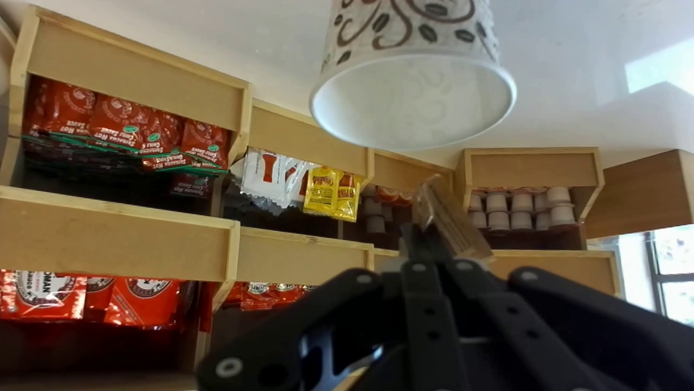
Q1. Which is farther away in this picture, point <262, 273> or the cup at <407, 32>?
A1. point <262, 273>

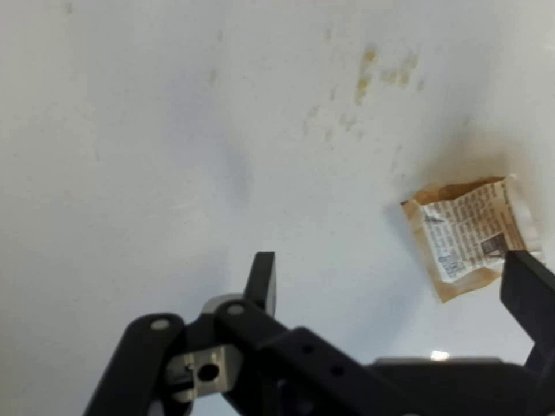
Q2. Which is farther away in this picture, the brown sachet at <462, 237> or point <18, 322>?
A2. point <18, 322>

